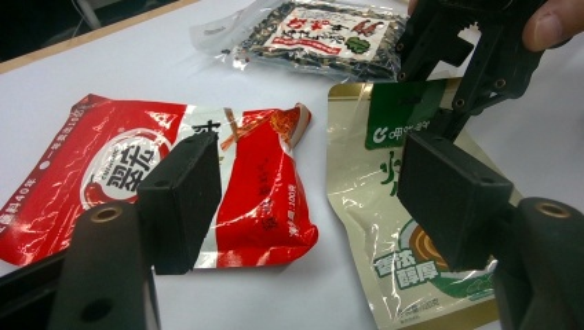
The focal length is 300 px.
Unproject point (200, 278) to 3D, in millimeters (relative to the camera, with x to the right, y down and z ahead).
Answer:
(-56, 71, 185)

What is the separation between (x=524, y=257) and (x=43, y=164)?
299 millimetres

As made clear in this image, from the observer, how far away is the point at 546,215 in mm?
67

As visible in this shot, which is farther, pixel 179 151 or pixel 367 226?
pixel 367 226

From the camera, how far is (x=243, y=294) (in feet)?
0.584

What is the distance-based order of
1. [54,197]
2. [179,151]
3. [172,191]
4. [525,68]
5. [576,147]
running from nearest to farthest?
[172,191], [179,151], [525,68], [54,197], [576,147]

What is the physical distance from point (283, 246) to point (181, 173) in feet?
0.363

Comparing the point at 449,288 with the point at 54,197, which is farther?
the point at 54,197

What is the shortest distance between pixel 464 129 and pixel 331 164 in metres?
0.125

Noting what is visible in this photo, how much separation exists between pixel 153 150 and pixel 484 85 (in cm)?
24.1

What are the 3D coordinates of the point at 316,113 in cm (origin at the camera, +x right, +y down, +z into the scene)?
(2.4, -4.7, 27.6)

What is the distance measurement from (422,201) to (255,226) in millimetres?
112

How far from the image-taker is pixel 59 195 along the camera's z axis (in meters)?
0.217

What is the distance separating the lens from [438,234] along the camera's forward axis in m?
0.086

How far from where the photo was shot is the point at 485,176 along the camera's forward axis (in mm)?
75

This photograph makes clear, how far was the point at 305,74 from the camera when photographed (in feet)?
1.029

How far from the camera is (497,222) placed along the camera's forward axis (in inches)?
2.90

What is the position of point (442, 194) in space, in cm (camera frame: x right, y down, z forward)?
(4.3, 0.9, 8.4)

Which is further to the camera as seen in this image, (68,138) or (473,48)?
(68,138)

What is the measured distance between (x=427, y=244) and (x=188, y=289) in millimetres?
147

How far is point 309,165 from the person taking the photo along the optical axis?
0.780 ft

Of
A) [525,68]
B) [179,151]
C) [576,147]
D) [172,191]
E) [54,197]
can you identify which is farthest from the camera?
[576,147]

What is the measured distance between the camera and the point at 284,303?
17.4cm
